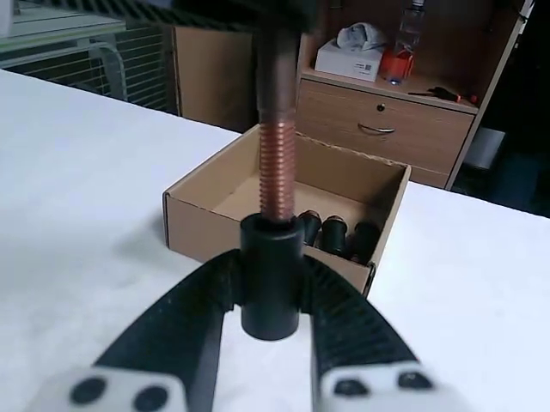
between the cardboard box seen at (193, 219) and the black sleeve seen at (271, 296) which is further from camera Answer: The cardboard box is more distant.
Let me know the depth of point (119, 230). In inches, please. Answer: Approximately 12.0 in.
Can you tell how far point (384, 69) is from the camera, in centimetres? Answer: Approximately 117.2 cm.
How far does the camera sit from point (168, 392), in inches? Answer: 2.8 in, roughly.
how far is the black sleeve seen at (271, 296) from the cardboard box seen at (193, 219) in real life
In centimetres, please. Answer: It's about 15.8 cm.
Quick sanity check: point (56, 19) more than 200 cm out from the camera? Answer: No.
